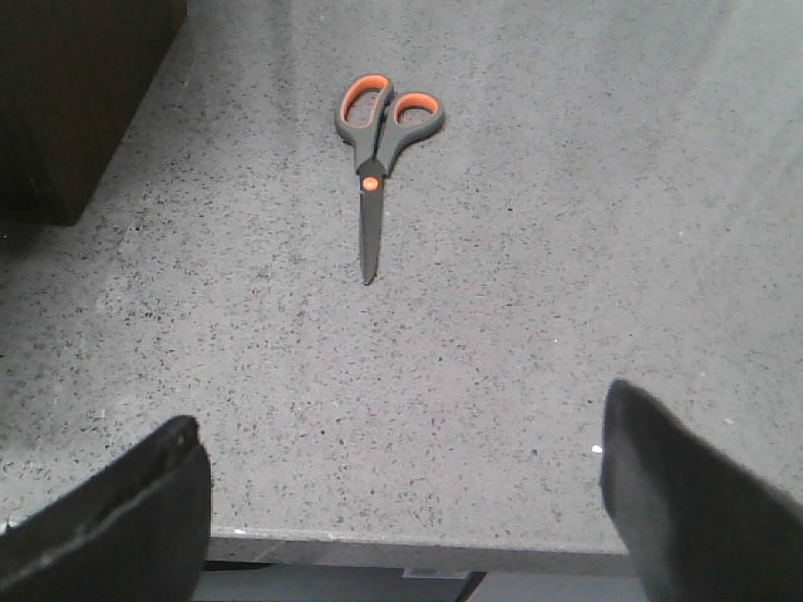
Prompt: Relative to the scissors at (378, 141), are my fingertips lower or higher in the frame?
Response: Lower.

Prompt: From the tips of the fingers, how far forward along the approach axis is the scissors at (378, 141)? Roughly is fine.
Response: 0.35 m.

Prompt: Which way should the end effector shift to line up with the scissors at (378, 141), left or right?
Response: Left.

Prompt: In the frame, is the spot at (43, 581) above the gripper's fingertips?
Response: No.

